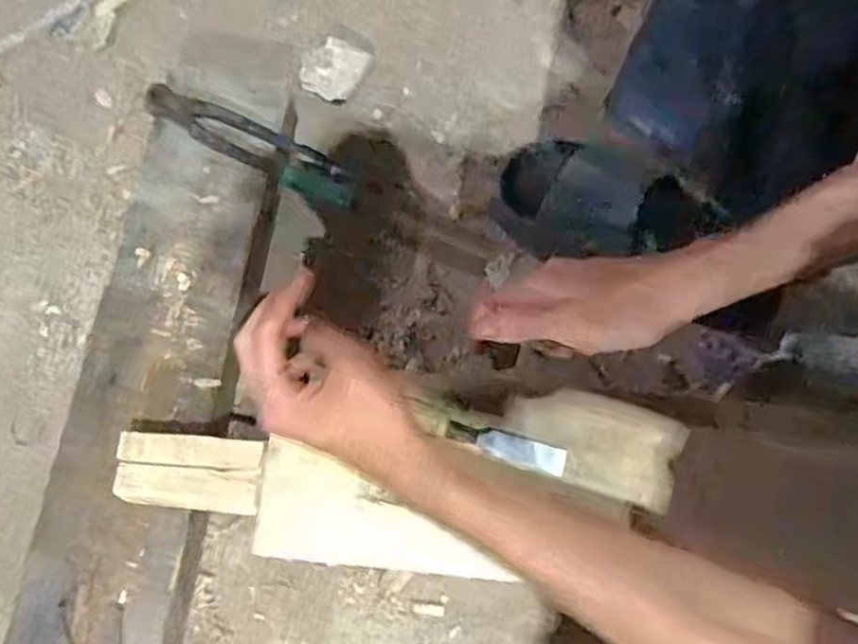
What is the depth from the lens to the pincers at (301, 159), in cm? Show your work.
Edges: (149, 87), (353, 197)
True span across the line of sight ≈ 20.3 cm
Span in pixels = √((353 − 149)² + (197 − 87)²) = 232 px
Focal length ≈ 730 px
Distance from the camera = focal length × true span / span in pixels = 730 × 20.3 / 232 = 63.9 cm
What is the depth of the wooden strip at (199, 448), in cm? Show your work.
Edges: (117, 445), (261, 456)
True span across the line of sight ≈ 10.3 cm
Span in pixels = √((261 − 117)² + (456 − 445)²) = 144 px
Distance from the camera = focal length × true span / span in pixels = 730 × 10.3 / 144 = 52.2 cm
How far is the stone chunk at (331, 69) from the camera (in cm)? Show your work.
Edges: (302, 55), (360, 83)
True span across the line of sight ≈ 6.4 cm
Span in pixels = √((360 − 302)² + (83 − 55)²) = 64 px
Distance from the camera = focal length × true span / span in pixels = 730 × 6.4 / 64 = 73.0 cm
